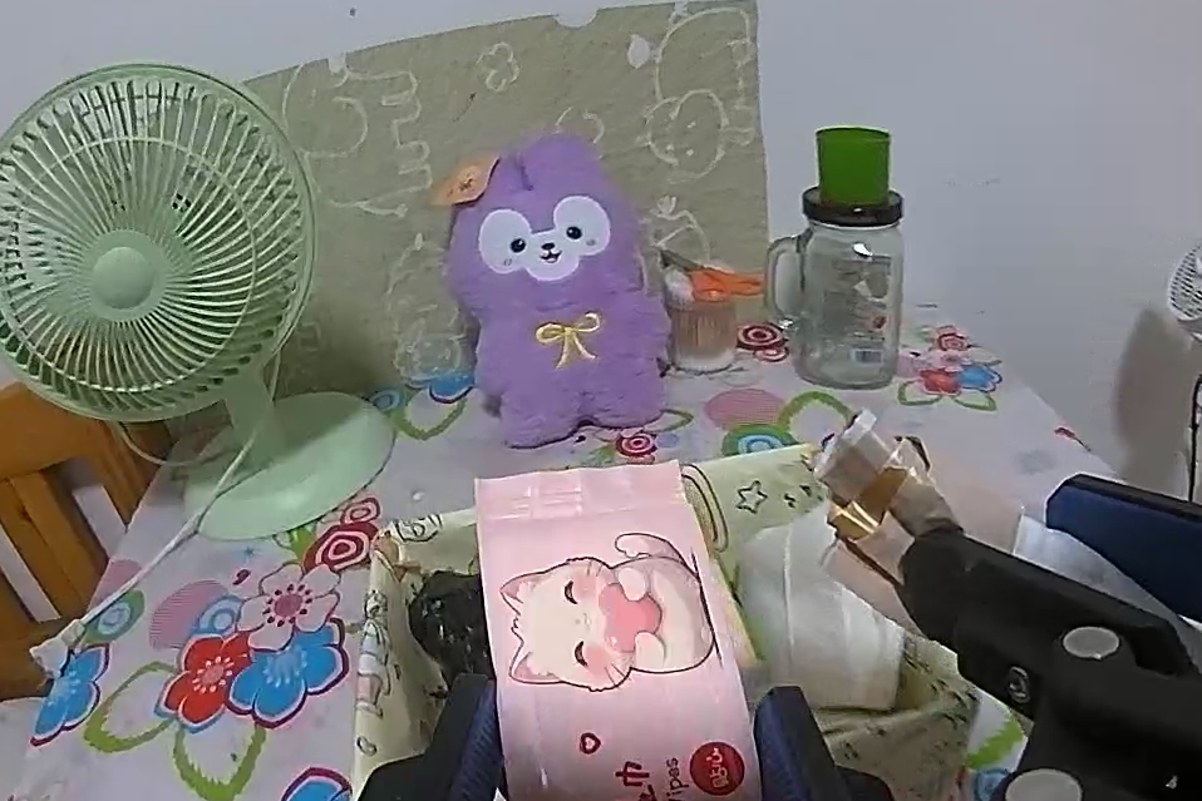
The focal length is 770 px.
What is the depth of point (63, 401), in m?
0.378
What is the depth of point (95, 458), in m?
0.585
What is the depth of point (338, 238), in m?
0.565
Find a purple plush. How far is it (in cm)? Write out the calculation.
Position in the image: (547, 248)
Edge pixels: (471, 315), (641, 266)
Span in pixels = √((641 - 471)² + (315 - 266)²) = 177 px
Real span ≈ 12.4 cm
Depth = focal length · real span / span in pixels = 770 · 12.4 / 177 = 53.9 cm
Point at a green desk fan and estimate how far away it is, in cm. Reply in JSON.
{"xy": [143, 209], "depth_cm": 32.2}
